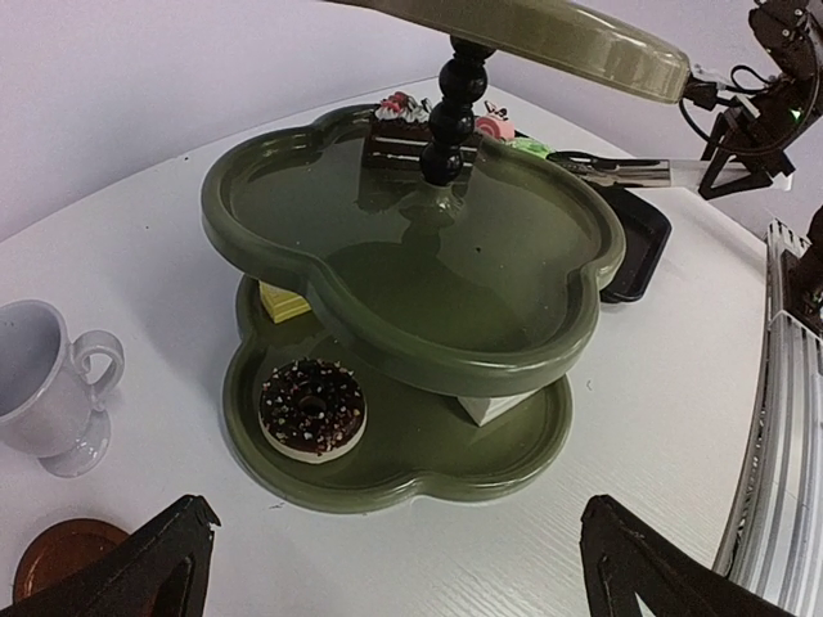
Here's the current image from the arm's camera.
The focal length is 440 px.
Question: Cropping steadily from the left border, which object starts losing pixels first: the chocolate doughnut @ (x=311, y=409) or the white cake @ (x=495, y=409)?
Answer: the chocolate doughnut

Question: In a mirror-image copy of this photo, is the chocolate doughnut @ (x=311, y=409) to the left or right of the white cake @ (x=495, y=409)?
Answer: right

